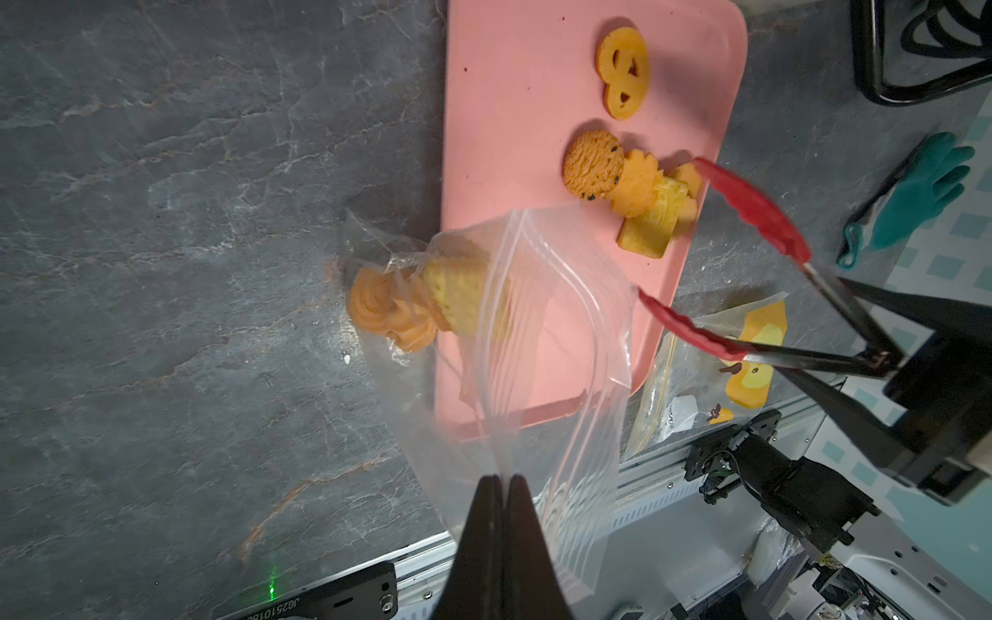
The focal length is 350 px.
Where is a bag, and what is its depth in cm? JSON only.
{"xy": [697, 394], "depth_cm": 42.3}
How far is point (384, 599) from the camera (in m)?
0.32
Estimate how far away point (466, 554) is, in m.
0.07
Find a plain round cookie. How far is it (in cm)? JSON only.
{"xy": [594, 156], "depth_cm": 22.7}
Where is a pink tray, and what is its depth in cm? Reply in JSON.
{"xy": [525, 87], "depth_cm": 20.3}
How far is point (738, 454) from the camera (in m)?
0.51
